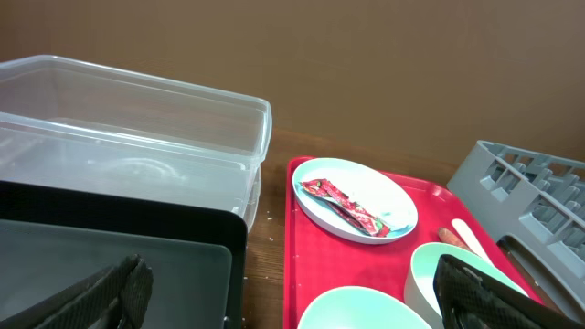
Measured left/right from the fingertips, the pale green bowl @ x=350, y=307 sits 48 millimetres to the right.
The gripper's vertical error to the pale green bowl @ x=350, y=307, expressed in its own frame, is 140 millimetres down.
For the fingertips to be even with the pale green bowl @ x=350, y=307, the arm must advance 96 millimetres.
